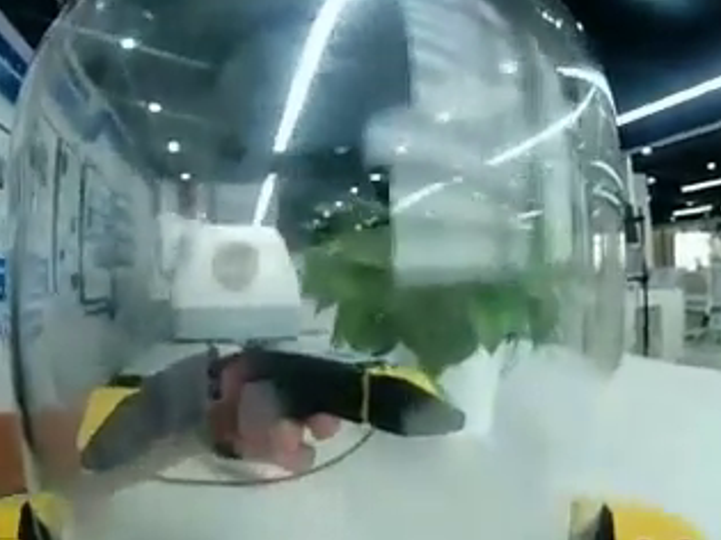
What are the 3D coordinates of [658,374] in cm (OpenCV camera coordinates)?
(63.4, 21.6, 87.2)

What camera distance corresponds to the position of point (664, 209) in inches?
183.05

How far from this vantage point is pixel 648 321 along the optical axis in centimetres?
351.2

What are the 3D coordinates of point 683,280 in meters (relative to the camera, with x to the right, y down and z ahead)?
(3.270, 0.098, 4.120)

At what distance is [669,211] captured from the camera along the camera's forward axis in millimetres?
4618

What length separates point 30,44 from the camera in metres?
2.465

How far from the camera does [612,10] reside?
263.7cm

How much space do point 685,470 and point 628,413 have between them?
0.249 m

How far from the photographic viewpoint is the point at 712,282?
3893mm

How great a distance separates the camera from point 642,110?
3.779 metres

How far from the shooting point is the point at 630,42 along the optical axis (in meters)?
2.912

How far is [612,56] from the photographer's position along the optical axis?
3138 mm

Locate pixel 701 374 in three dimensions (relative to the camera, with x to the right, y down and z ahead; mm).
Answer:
(722, 214, 820)
